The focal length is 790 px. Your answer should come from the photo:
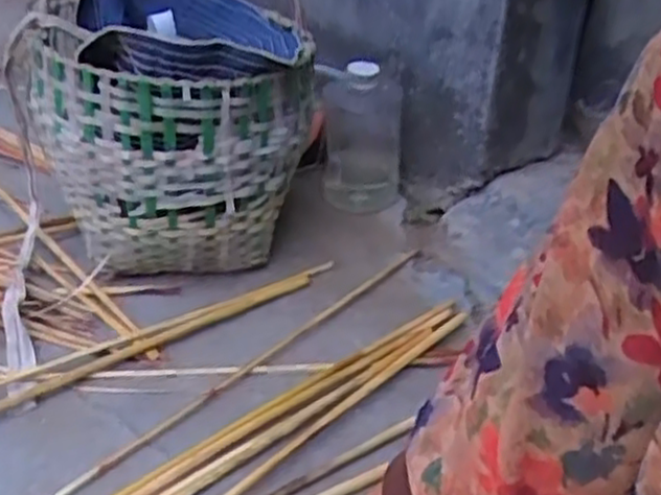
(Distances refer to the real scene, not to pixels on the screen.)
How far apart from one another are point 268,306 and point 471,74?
36.0cm

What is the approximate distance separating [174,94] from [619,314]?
23.05 inches

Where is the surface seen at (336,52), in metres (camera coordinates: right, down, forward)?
(0.008, -0.270, 1.090)

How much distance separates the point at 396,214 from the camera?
1.027m

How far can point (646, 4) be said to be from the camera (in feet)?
3.187

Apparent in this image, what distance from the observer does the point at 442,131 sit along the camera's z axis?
98.7cm

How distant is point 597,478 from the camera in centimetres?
24.6

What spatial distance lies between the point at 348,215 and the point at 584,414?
0.791 m

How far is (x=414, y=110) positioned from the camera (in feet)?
3.310

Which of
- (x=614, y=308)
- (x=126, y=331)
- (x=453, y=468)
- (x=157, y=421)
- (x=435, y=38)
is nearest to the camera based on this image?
(x=614, y=308)

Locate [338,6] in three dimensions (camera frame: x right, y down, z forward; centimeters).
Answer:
(1.1, -33.1, 108.1)

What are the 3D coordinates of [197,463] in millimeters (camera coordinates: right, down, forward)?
(-112, 182, 668)

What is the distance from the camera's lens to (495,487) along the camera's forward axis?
25.6 cm

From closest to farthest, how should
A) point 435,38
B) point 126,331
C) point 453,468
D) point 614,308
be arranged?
point 614,308
point 453,468
point 126,331
point 435,38

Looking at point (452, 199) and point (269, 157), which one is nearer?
point (269, 157)

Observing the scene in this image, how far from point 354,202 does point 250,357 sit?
1.096ft

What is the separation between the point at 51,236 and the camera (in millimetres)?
933

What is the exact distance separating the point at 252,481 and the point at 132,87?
372 millimetres

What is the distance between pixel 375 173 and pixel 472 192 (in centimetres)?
15.5

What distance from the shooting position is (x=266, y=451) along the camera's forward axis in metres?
0.683

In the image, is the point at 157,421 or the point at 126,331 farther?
the point at 126,331

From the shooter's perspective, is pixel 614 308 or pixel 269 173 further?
pixel 269 173

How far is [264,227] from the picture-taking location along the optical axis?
0.874 metres
